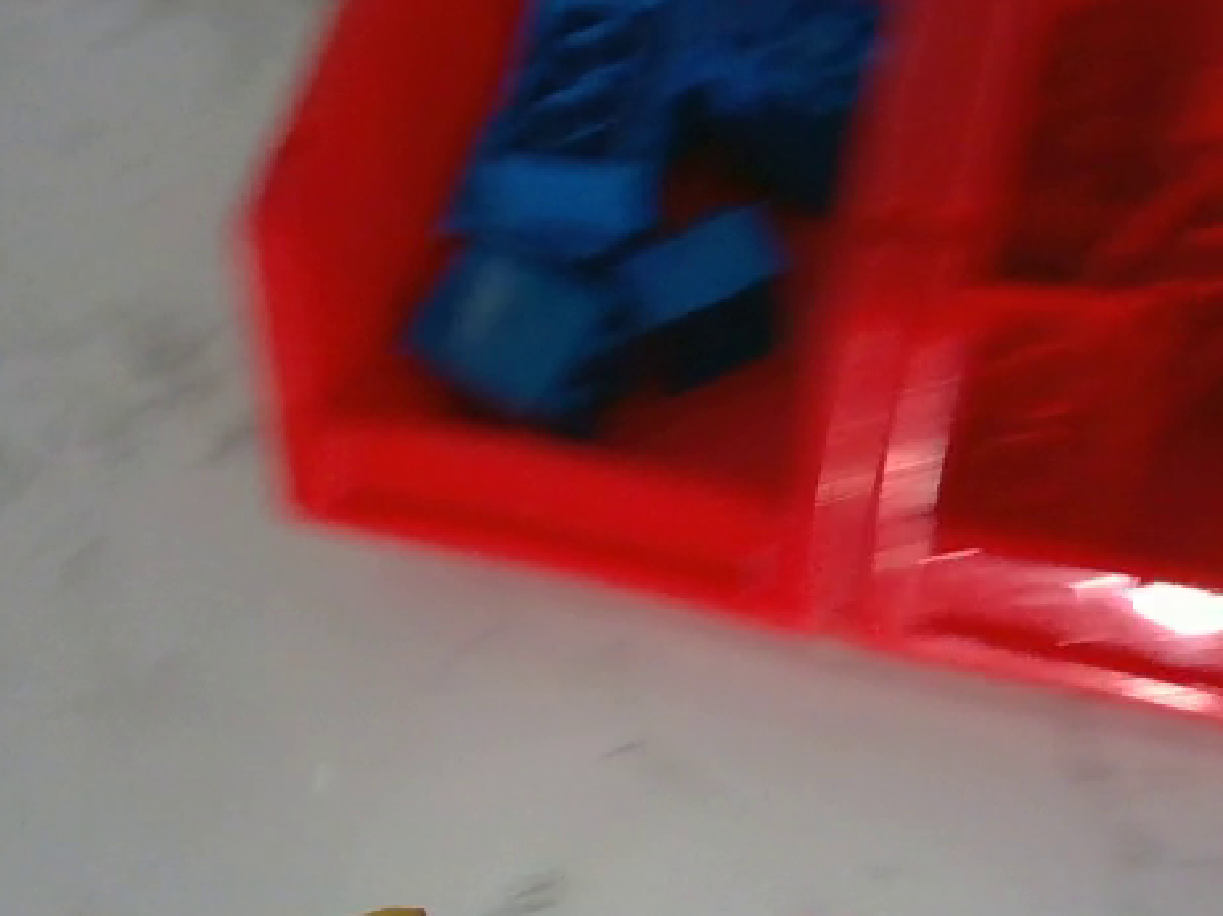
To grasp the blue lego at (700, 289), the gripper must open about 3.5 cm.
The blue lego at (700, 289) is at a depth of 22.3 cm.
